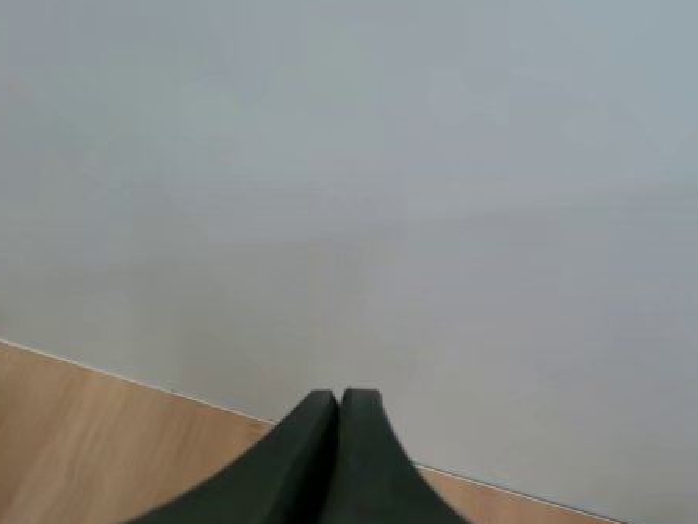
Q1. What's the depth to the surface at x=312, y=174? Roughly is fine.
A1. 11 inches

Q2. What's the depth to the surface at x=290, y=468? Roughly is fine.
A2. 3 inches

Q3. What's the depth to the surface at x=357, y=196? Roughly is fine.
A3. 11 inches

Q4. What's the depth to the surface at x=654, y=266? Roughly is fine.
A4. 11 inches

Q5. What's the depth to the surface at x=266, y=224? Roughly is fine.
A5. 12 inches

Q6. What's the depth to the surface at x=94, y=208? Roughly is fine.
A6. 13 inches

